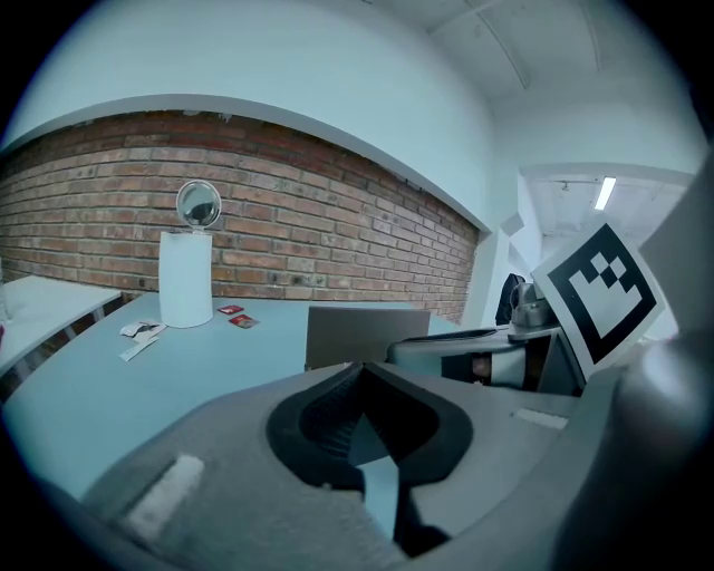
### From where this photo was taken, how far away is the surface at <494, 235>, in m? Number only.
1.162

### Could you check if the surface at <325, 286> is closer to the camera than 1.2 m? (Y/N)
Y

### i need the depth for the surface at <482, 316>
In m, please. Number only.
1.242

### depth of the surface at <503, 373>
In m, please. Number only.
0.078

